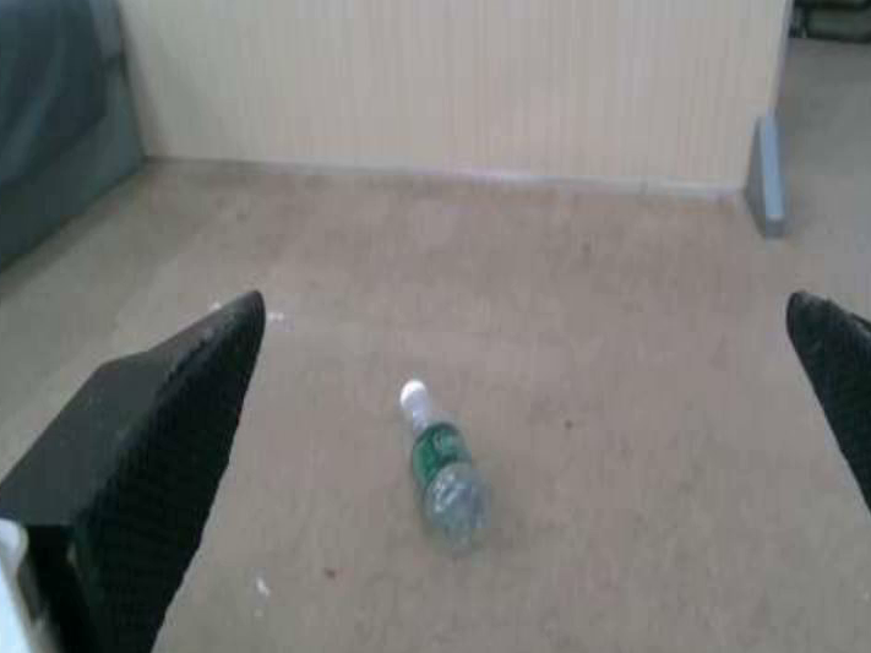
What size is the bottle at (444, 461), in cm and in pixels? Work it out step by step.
Physical size ~ 17.0 cm
Edge pixels: (424, 385), (467, 547)
Size in the image = sqrt((467 - 424)**2 + (547 - 385)**2) = 168 px
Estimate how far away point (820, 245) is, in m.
0.93
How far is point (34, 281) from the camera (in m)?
0.93
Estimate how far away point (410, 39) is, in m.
1.09
